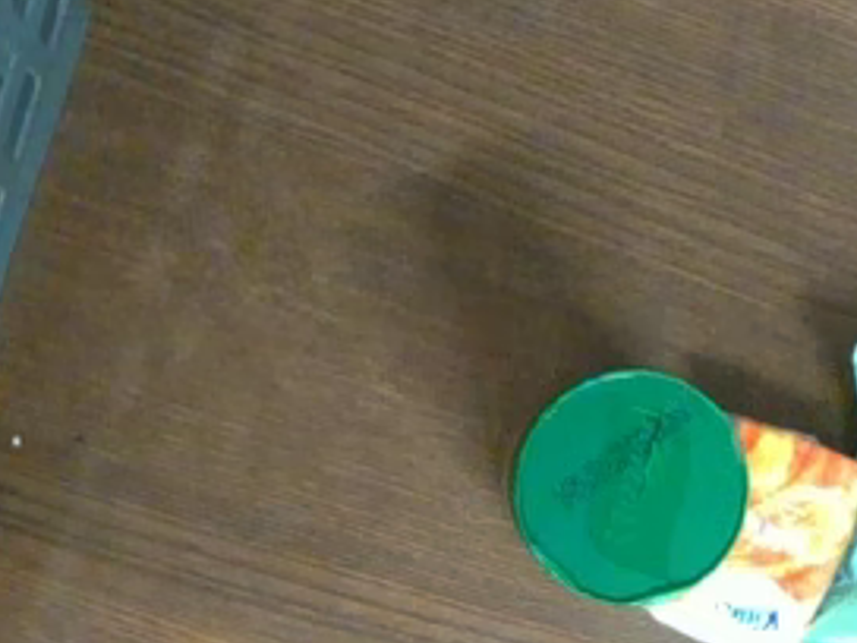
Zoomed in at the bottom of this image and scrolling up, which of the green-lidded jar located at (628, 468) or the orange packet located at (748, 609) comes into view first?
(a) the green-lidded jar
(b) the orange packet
(b)

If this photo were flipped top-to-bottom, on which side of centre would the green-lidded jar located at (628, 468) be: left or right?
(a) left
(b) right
(b)

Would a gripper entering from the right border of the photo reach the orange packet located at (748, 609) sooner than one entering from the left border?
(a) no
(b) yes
(b)

